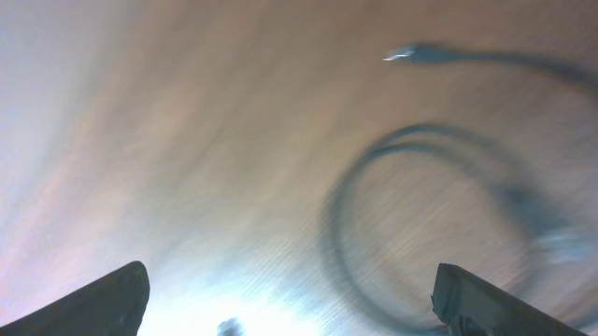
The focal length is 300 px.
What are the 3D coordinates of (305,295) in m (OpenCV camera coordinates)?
(0.007, 0.094, 0.223)

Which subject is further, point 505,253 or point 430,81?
point 430,81

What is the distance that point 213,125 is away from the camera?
0.294m

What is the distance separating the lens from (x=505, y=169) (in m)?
0.175

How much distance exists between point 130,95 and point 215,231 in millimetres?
219

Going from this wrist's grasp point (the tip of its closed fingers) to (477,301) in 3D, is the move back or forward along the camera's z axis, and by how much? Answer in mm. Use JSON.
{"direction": "back", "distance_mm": 20}

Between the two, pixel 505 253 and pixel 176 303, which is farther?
pixel 176 303

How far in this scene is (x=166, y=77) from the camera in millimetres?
340

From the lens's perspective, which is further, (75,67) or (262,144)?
(75,67)

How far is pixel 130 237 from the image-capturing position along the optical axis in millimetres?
328

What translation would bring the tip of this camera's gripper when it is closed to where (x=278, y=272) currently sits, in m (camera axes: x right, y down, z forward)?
(-0.013, 0.047, 0.141)

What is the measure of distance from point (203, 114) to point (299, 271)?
17.9 centimetres

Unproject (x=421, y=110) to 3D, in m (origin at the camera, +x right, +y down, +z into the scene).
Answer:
(0.084, -0.038, 0.202)

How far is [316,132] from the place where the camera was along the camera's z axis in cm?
23.9

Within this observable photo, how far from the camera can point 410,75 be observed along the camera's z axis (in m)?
0.209

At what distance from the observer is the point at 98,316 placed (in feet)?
0.232

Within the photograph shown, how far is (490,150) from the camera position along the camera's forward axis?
0.180 meters

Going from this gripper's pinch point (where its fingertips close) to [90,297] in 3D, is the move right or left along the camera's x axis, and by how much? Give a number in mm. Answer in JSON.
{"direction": "left", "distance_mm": 46}

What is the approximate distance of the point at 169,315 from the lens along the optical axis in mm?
284

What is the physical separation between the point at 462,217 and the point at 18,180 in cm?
58.6

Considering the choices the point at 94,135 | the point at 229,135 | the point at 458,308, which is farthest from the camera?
the point at 94,135

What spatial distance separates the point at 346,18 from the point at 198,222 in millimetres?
220

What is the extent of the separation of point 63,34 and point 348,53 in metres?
0.364

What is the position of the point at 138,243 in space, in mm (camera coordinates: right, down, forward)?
(-167, 81, 320)

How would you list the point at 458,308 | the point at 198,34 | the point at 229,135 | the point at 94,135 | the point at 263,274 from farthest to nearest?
the point at 94,135
the point at 198,34
the point at 229,135
the point at 263,274
the point at 458,308

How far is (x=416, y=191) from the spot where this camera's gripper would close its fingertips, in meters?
0.130

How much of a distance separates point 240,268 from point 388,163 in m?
0.147
